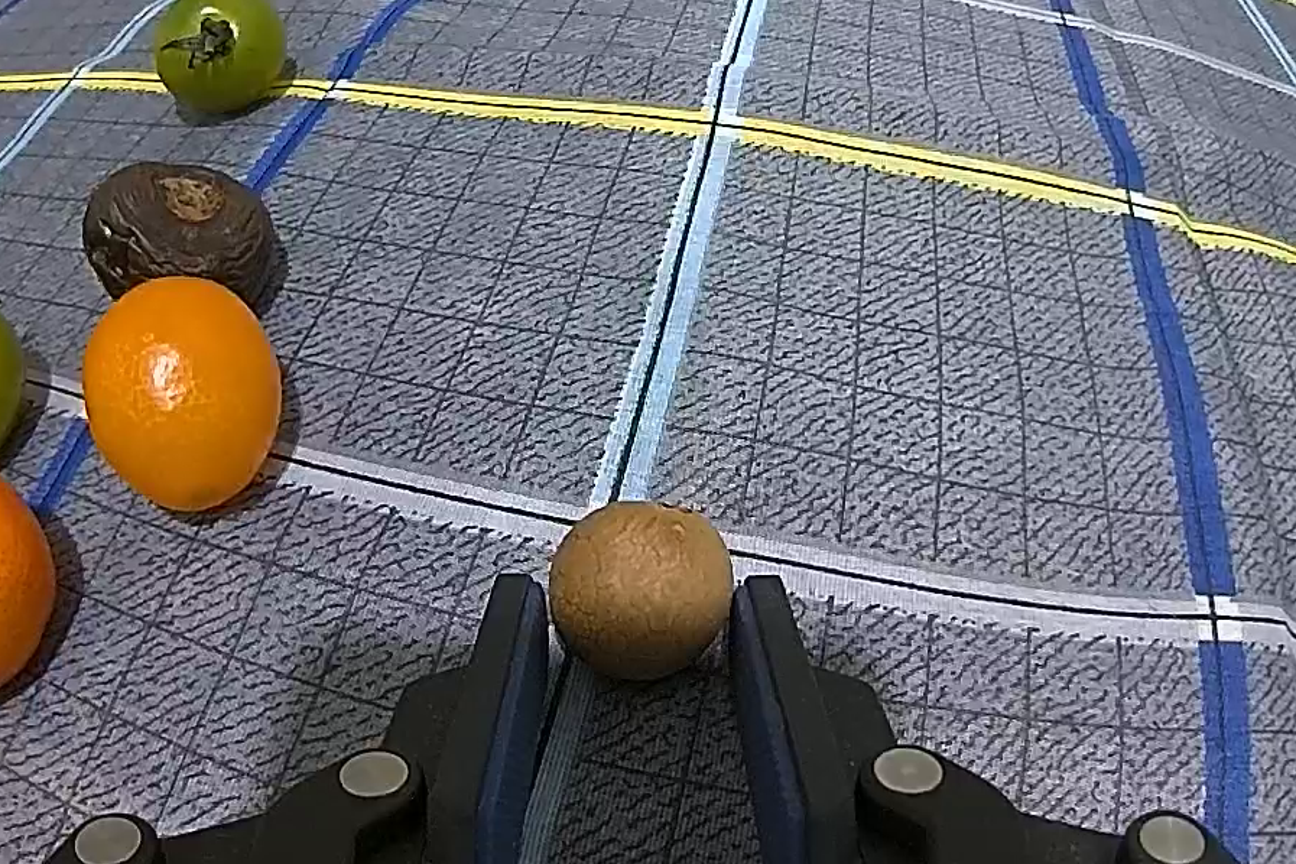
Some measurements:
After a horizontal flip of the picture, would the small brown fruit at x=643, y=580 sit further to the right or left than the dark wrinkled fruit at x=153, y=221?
left

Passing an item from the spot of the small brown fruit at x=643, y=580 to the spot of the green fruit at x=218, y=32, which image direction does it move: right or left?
left

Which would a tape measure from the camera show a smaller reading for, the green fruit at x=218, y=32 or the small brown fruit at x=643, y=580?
the small brown fruit

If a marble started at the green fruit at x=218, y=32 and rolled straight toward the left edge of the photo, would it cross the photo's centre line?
no

